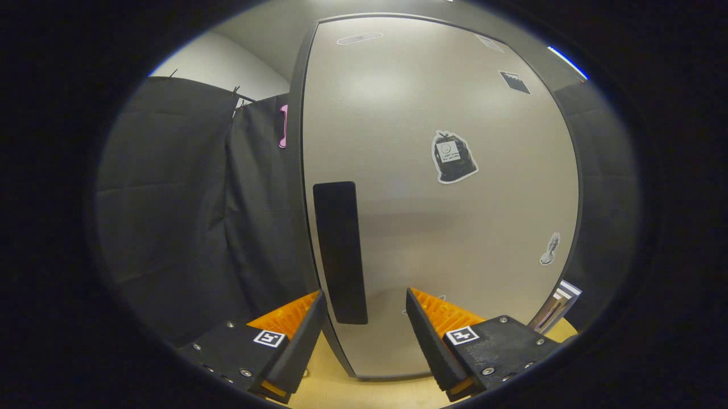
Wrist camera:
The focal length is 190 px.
Q1. From the camera, how far is the spot at 426,134? Measure in cm.
A1. ~14.4 centimeters

Q2. I want to know how far the spot at 259,230 is from the camera. Measure in cm.
A2. ~89.4 centimeters

Q3. How far is the spot at 476,299 to the spot at 230,226? Measure in cm.
A3. ~114.4 centimeters

Q4. Estimate depth: the spot at 500,278. Measure in cm.
A4. ~16.2 centimeters

Q5. In three-dimensional space, how far apart are the spot at 240,197 and the spot at 259,230? Measure in cm.
A5. ~25.1 centimeters

Q6. Give me the range from the camera to the spot at 491,226. Measure in cm.
A6. ~15.3 centimeters

Q7. Is the gap between the camera and the spot at 240,197 smaller than 60 centimeters? Return a boolean.
A7. False

Q8. Quick sanity check: the spot at 230,226 more than 50 centimeters out from the camera? Return a boolean.
A8. True

